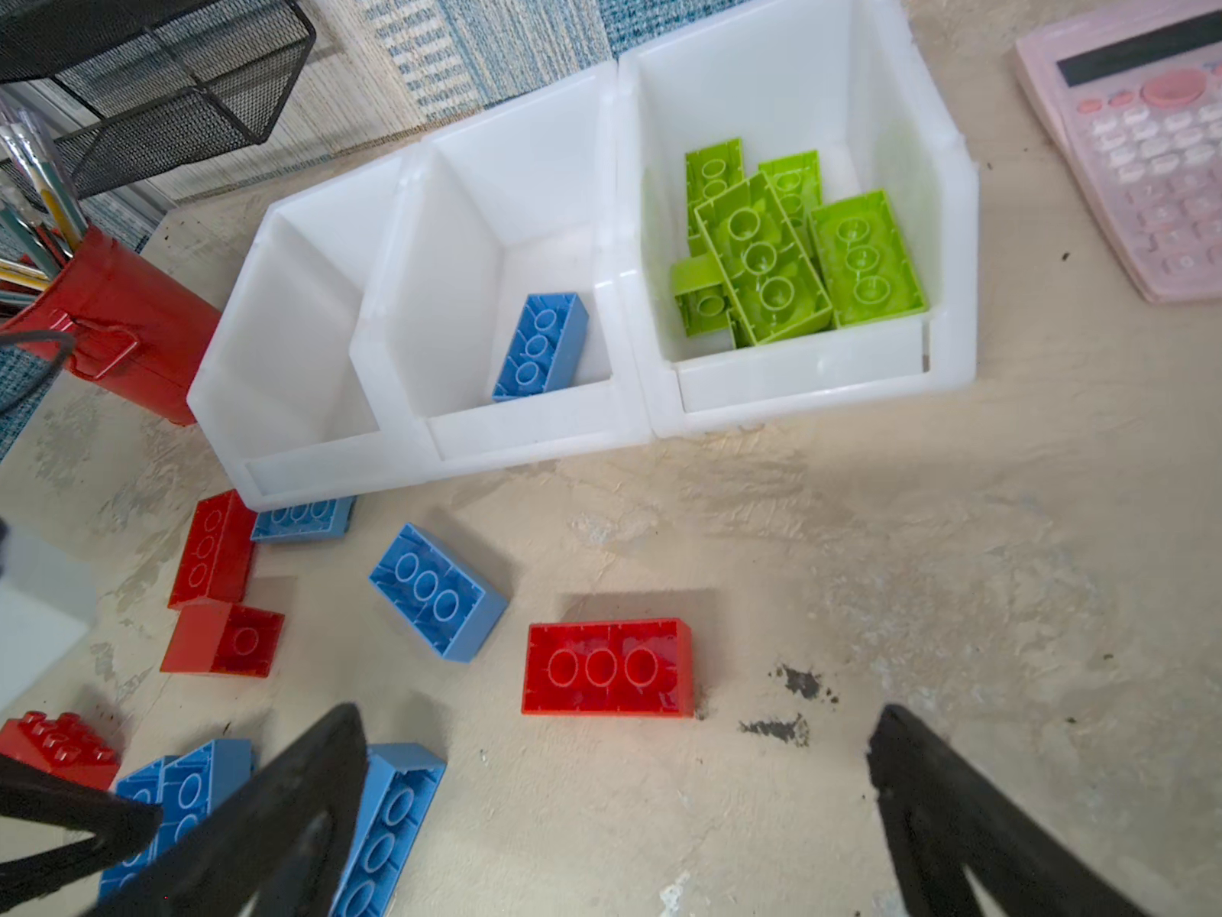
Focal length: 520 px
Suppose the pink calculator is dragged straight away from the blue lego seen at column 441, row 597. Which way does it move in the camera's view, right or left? right
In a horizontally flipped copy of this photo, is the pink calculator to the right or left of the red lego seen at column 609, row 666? left
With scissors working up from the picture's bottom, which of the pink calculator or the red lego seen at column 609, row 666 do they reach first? the red lego
